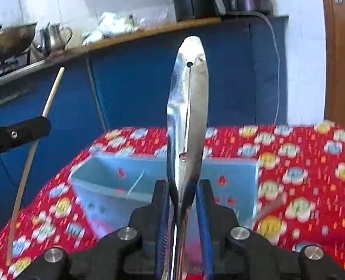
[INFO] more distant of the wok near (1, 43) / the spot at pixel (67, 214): wok near (1, 43)
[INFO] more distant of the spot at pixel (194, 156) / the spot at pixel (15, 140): spot at pixel (15, 140)
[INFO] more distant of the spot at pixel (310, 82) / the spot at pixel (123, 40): spot at pixel (310, 82)
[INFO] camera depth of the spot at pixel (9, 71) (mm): 740
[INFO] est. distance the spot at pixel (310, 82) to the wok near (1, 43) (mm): 1630
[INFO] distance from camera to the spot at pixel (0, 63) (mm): 731
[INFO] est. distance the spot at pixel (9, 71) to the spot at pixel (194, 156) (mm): 917
